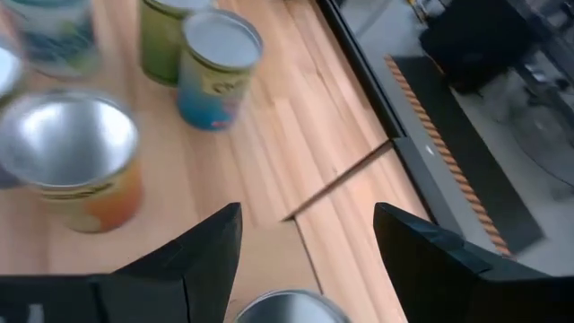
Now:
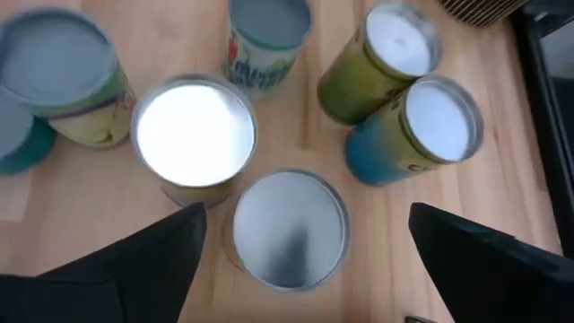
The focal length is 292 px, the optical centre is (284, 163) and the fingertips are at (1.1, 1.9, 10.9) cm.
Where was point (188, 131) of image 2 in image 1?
out of view
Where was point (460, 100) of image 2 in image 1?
[238, 24]
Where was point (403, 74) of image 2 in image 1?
[175, 7]
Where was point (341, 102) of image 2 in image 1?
[156, 60]
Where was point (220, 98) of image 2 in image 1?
out of view
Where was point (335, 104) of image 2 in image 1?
[154, 65]
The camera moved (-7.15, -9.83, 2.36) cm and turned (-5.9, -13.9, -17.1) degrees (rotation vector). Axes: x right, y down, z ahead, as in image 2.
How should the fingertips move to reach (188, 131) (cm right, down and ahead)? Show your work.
Match in image 1: out of view, so can't triangulate
Estimated depth ≈ 16.3 cm
Right of the camera = (x − centre x) × depth / focal length = (188 − 284) × 16.3 / 292 = -5.4 cm
Down from the camera = (y − centre y) × depth / focal length = (131 − 163) × 16.3 / 292 = -1.8 cm
From the fingertips = (right, down, depth) − fingertips = (-5.4, -1.8, 16.3) − (1.1, 1.9, 10.9) = (-6.5, -3.7, 5.4) cm
Between the fingers? no
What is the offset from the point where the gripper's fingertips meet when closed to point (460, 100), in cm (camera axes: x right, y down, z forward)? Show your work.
Match in image 1: (238, 24)
Lens distortion: small
With the camera's turn undone = (238, 24) rotated by (5.9, 13.9, 17.1) degrees = (358, -13)
Parallax in y = -13 − 100 = -113 px
Pixels from centre = -13 − 163 = -176 px
Depth = (focal length × move down − pixels from centre × move ahead) / parallax = (292 × (-9.83) − (-176) × 2.36) / (-113) = (-2870.36 − (-415.36)) / (-113) = -2455 / (-113) = 21.7 cm
Right of the camera ≈ 13.2 cm
Down from the camera ≈ -4.7 cm
From the fingertips = (right, down, depth) − fingertips = (13.2, -4.7, 21.7) − (1.1, 1.9, 10.9) = (12.1, -6.6, 10.8) cm
Between the fingers? no
